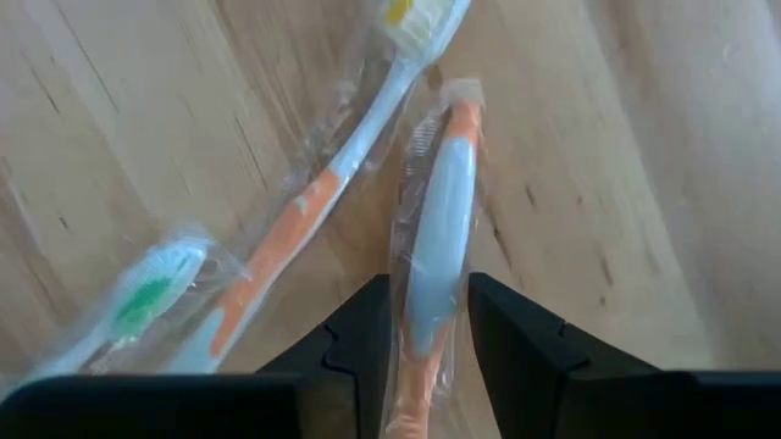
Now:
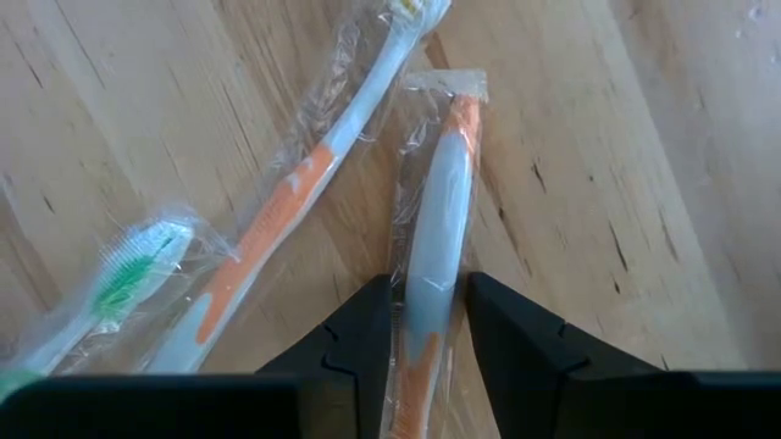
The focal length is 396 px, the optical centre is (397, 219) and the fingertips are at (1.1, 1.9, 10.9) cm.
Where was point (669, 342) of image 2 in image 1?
[651, 349]
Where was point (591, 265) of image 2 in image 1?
[578, 280]
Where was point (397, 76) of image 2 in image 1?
[400, 106]
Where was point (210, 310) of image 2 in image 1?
[223, 324]
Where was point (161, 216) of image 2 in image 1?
[177, 238]
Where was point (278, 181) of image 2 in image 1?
[287, 203]
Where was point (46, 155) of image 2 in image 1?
[64, 178]
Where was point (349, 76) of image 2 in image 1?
[354, 105]
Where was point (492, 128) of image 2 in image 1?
[487, 152]
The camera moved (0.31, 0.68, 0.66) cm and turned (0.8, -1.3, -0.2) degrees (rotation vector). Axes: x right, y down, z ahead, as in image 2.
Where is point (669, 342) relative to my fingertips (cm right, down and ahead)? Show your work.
Match in image 1: (651, 349)
Lens distortion: small
Corrected for the turn = (651, 349) rotated by (-0.8, 1.3, 0.2) degrees = (665, 358)
Disparity in y = 358 - 342 = 16 px
Pixels from centre = 358 - 219 = 139 px
Depth = (focal length · move down - pixels from centre · move ahead) / disparity = (396 · 0.68 - 139 · 0.66) / 16 = (269.28 - 91.74) / 16 = 177.54 / 16 = 11.1 cm
Right of the camera = (x - centre x) · depth / focal length = (669 - 397) · 11.1 / 396 = 7.6 cm
Down from the camera = (y - centre y) · depth / focal length = (342 - 219) · 11.1 / 396 = 3.4 cm
From the fingertips = (right, down, depth) - fingertips = (7.6, 3.4, 11.1) - (1.1, 1.9, 10.9) = (6.5, 1.5, 0.2) cm
Between the fingers? no
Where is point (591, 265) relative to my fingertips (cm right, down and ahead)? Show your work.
Match in image 1: (578, 280)
Lens distortion: small
Corrected for the turn = (578, 280) rotated by (-0.8, 1.3, 0.2) degrees = (589, 287)
Disparity in y = 287 - 265 = 22 px
Pixels from centre = 287 - 219 = 68 px
Depth = (focal length · move down - pixels from centre · move ahead) / disparity = (396 · 0.68 - 68 · 0.66) / 22 = (269.28 - 44.88) / 22 = 224.4 / 22 = 10.2 cm
Right of the camera = (x - centre x) · depth / focal length = (591 - 397) · 10.2 / 396 = 5.0 cm
Down from the camera = (y - centre y) · depth / focal length = (265 - 219) · 10.2 / 396 = 1.2 cm
From the fingertips = (right, down, depth) - fingertips = (5.0, 1.2, 10.2) - (1.1, 1.9, 10.9) = (3.9, -0.7, -0.7) cm
Between the fingers? maybe
